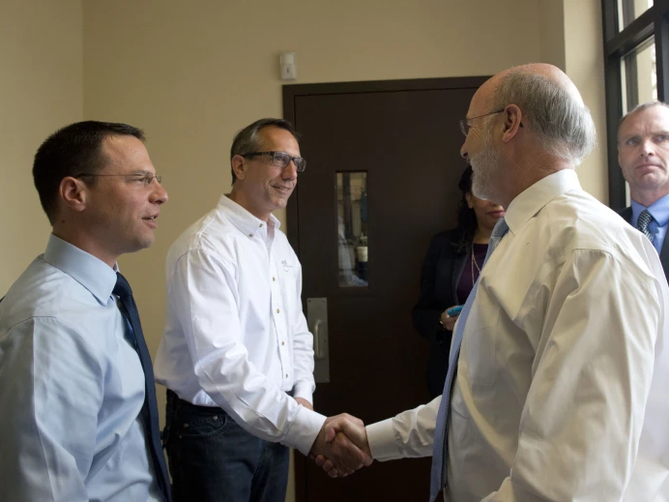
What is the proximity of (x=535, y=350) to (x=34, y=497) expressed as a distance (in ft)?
3.23

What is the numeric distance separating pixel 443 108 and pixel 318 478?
2060mm

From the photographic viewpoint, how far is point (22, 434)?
106 cm

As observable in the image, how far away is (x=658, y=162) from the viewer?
1970 millimetres

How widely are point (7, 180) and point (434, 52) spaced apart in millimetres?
2151

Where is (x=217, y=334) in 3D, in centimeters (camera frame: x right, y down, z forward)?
(-37, 26, 179)

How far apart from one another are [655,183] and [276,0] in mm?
2114

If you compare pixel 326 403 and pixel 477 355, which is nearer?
pixel 477 355

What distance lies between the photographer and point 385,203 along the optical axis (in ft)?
9.99

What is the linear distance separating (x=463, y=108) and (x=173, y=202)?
64.2 inches

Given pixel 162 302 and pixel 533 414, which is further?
pixel 162 302

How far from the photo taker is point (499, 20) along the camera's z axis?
303 cm

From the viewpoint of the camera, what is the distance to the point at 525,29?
3.03m

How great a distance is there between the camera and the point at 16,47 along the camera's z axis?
2.38 m

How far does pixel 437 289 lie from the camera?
270cm

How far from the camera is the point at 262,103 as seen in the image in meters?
3.06

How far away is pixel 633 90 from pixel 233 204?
6.18 ft

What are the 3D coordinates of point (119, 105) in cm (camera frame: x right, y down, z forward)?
(-118, -80, 311)

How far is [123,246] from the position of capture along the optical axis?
1425 millimetres

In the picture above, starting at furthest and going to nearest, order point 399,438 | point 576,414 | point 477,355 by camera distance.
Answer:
point 399,438, point 477,355, point 576,414

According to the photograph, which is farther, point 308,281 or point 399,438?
point 308,281

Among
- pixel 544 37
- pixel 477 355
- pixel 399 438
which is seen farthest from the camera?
pixel 544 37

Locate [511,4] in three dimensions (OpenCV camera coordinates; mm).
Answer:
(937, -1304, 3031)
